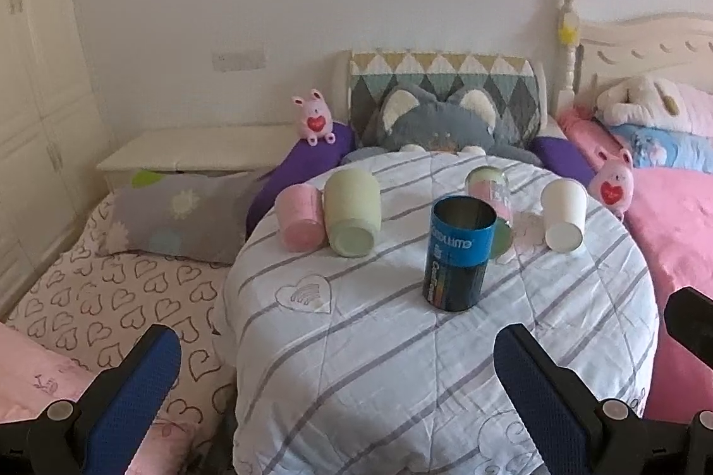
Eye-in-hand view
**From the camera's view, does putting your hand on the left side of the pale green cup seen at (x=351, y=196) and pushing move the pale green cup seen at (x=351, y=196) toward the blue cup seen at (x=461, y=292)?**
Yes.

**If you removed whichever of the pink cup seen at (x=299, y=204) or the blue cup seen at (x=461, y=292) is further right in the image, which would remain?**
The pink cup.

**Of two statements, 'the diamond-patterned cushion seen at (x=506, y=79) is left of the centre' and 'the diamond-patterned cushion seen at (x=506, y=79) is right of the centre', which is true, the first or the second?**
The second.

